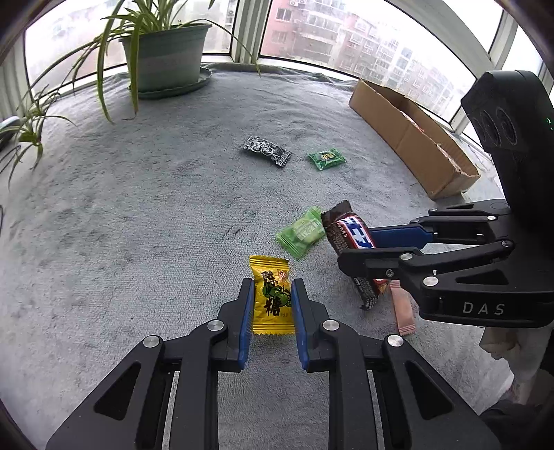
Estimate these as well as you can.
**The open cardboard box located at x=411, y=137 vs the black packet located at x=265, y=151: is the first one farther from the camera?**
yes

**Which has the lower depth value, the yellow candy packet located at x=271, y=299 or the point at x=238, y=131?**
the yellow candy packet located at x=271, y=299

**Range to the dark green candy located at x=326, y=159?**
about 224 millimetres

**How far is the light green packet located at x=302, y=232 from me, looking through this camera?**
about 166 millimetres

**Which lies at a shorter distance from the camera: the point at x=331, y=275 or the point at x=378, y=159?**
the point at x=331, y=275

